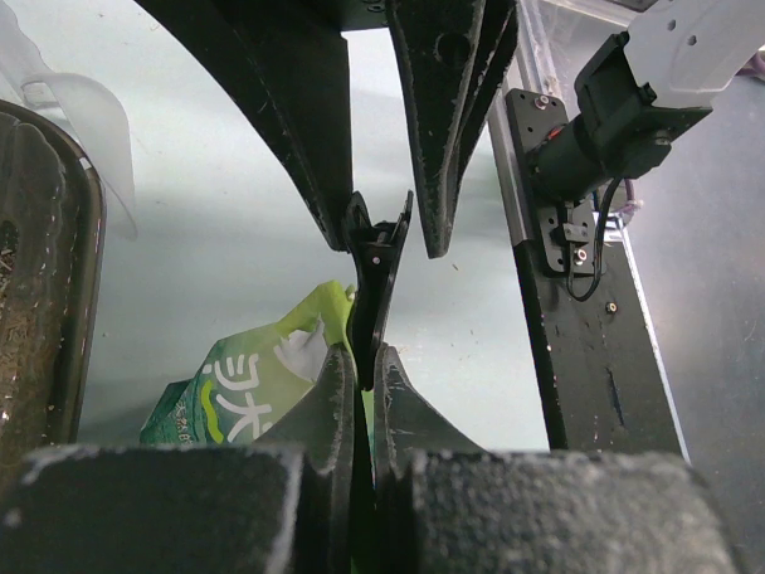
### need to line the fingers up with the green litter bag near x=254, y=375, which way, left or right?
Left

